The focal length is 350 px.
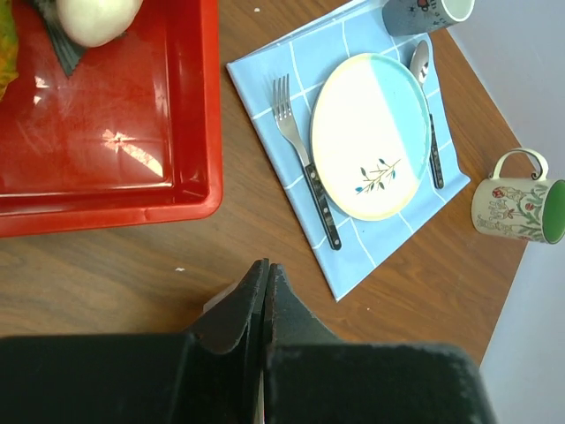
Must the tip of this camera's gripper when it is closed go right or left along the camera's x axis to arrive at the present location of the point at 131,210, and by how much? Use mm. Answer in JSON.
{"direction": "left", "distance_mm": 100}

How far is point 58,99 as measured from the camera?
10.47 inches

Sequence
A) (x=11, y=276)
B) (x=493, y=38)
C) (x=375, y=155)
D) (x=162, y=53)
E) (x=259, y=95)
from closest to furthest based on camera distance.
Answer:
(x=11, y=276)
(x=162, y=53)
(x=259, y=95)
(x=375, y=155)
(x=493, y=38)

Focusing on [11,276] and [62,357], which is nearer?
[62,357]

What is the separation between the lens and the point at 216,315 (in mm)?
88

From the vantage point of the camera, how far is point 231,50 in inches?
13.32

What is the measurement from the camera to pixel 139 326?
0.323m

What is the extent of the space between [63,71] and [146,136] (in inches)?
2.97

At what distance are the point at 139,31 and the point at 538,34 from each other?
19.46 inches

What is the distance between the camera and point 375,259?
0.469 metres

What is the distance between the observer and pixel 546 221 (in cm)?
51.5

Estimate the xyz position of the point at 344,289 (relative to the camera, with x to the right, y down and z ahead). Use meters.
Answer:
(0.073, 0.096, 0.446)

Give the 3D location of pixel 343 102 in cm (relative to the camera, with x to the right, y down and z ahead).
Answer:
(6.6, -13.3, 40.6)

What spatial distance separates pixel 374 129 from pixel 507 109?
324mm

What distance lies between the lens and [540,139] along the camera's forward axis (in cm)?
62.1

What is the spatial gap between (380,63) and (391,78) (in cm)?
2.6

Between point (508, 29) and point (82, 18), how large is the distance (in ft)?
1.682

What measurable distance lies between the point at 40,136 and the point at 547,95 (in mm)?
666

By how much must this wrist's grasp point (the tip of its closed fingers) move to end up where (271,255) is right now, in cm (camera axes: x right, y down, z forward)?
(-1.1, 2.2, 24.3)

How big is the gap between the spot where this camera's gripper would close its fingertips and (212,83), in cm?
16.9

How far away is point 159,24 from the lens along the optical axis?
297mm

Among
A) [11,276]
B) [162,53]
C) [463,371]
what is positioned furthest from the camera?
[162,53]

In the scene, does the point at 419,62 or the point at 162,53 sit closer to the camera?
the point at 162,53

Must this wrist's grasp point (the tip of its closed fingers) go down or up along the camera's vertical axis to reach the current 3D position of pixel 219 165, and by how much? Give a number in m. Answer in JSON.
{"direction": "up", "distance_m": 0.062}

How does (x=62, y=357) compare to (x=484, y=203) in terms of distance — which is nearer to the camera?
(x=62, y=357)

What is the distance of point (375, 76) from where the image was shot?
0.427 meters

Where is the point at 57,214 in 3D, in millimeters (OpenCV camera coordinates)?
(-145, 0, 214)
